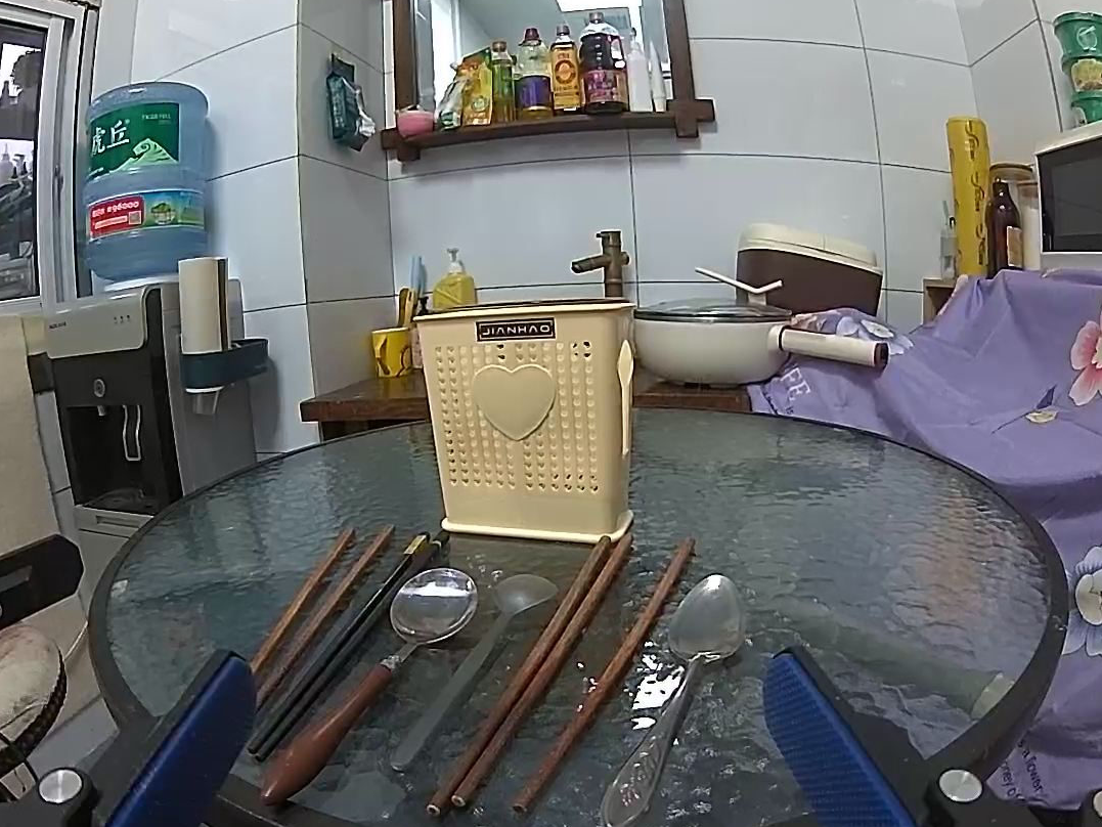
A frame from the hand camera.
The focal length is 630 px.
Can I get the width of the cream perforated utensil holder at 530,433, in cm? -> The estimated width of the cream perforated utensil holder at 530,433 is 13.7 cm.
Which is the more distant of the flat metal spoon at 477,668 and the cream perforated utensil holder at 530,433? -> When the flat metal spoon at 477,668 and the cream perforated utensil holder at 530,433 are compared by camera distance, the farther is the cream perforated utensil holder.
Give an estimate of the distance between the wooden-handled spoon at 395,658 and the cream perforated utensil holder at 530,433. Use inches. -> The 3D distance between the wooden-handled spoon at 395,658 and the cream perforated utensil holder at 530,433 comes to 7.4 in.
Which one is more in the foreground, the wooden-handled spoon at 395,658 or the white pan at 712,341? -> Checking the wooden-handled spoon at 395,658 against the white pan at 712,341, the one with less depth is the wooden-handled spoon.
